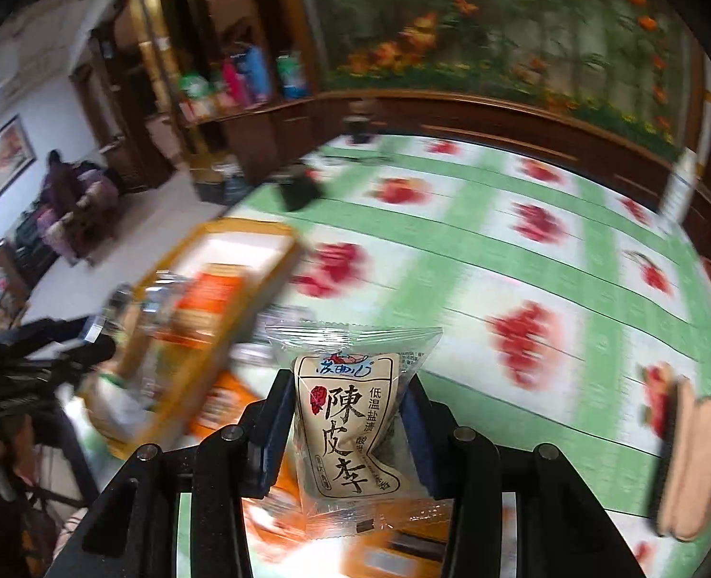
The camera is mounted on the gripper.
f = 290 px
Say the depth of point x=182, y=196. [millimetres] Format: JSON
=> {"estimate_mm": 2472}
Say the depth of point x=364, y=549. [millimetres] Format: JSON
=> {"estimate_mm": 141}
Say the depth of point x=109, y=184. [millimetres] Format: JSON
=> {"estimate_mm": 2239}
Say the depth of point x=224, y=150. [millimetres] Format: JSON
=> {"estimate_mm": 1892}
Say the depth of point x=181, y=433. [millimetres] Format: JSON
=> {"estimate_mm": 205}
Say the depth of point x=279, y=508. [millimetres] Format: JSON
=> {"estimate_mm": 162}
